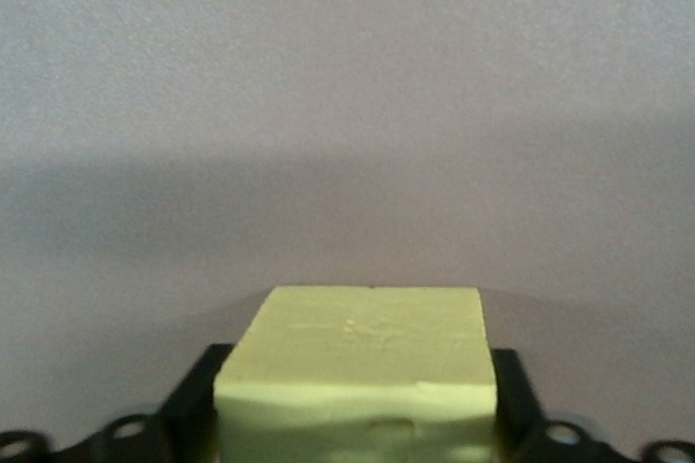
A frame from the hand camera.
fingertip-to-lime block at (353,390) distance: 2.0 inches
